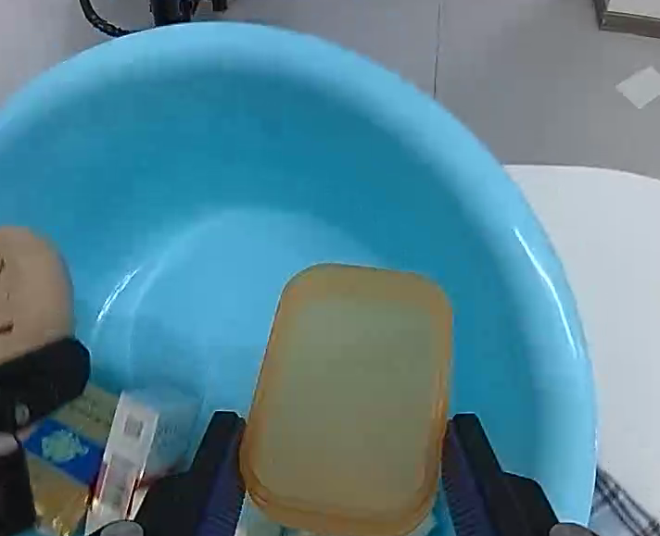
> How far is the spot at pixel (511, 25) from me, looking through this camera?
Around 1365 mm.
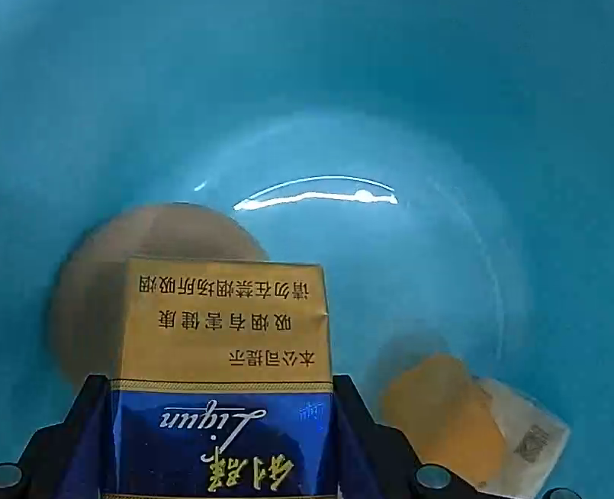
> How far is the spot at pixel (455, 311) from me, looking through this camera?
Around 204 mm.
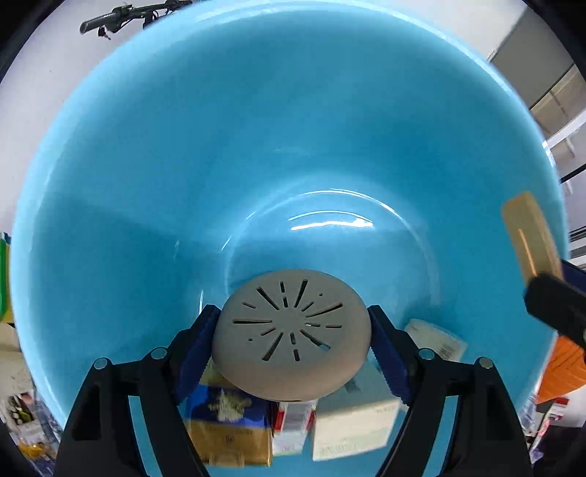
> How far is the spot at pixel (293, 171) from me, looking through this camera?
Around 133 mm.
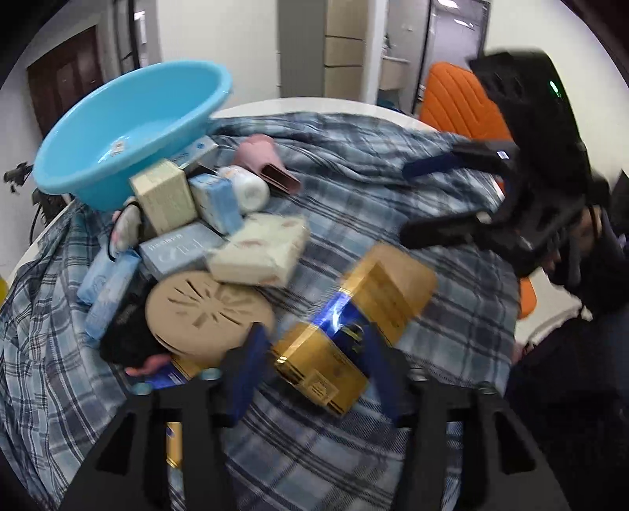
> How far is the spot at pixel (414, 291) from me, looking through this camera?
Around 164 mm.
